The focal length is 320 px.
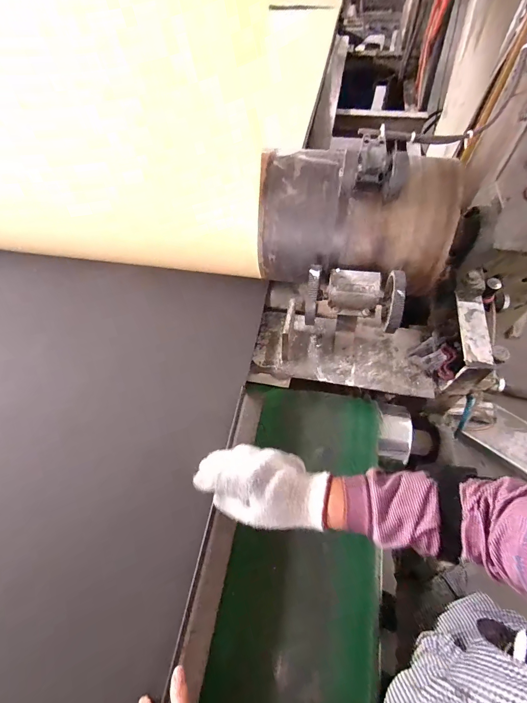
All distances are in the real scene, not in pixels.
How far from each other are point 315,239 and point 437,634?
0.608 m

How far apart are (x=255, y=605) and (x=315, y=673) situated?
0.347 feet

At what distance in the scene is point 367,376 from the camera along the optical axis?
62.7cm

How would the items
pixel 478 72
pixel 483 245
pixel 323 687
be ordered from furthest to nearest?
pixel 478 72 → pixel 483 245 → pixel 323 687

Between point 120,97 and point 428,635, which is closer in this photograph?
point 428,635

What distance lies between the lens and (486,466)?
46.35 inches

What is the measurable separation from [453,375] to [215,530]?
474mm

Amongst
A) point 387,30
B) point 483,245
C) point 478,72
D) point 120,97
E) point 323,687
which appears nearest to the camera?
point 323,687

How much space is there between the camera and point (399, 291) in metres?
0.506

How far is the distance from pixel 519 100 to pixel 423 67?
1158mm

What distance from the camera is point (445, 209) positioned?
50.6cm

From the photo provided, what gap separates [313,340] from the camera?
2.230ft

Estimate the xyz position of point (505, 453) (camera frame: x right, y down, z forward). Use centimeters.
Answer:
(87.0, 36.7, 113.7)

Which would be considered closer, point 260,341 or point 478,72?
point 260,341

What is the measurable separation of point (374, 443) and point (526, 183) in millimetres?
657

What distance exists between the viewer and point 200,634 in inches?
16.59

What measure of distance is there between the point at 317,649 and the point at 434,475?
32.3 cm

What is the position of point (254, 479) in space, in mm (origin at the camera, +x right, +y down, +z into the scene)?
(-10, 148, 368)

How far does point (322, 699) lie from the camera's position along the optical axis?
390 millimetres

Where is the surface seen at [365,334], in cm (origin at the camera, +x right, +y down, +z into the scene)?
(21.7, -3.5, 68.7)

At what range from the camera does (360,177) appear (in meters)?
0.485

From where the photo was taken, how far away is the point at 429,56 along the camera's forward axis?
136.0 centimetres

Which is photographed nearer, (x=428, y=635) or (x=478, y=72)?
(x=428, y=635)
